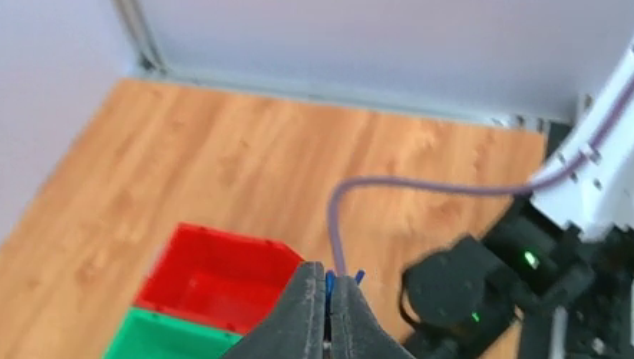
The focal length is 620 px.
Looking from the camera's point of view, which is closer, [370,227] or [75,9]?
[370,227]

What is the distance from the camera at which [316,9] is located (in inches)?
37.24

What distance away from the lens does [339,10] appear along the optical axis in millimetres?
937

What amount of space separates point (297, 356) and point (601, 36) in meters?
0.870

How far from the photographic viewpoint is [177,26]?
1060mm

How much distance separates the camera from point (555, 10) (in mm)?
829

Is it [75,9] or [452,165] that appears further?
[75,9]

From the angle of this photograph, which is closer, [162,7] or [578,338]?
[578,338]

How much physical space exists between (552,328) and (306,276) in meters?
0.639

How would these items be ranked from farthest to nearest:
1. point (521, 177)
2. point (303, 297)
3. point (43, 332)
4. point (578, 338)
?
point (521, 177)
point (43, 332)
point (578, 338)
point (303, 297)

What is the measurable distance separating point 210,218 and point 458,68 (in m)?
0.436

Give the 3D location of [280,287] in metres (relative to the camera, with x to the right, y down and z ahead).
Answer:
(-0.045, 0.135, 0.769)

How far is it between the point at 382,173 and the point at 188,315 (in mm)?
341

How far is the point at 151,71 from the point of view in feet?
3.689

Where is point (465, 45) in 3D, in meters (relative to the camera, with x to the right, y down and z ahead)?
(0.218, -0.196, 0.912)

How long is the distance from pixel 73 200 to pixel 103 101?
0.691 feet

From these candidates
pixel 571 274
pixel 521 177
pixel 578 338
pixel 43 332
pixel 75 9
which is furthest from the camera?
pixel 75 9

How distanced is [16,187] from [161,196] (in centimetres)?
20.6

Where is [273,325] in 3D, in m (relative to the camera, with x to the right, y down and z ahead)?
(-0.007, 0.025, 0.105)

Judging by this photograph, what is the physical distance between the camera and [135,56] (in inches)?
43.77

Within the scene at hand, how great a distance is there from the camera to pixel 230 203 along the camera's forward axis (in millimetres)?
871

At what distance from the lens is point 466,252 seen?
444 mm

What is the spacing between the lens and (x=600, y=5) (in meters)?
0.803
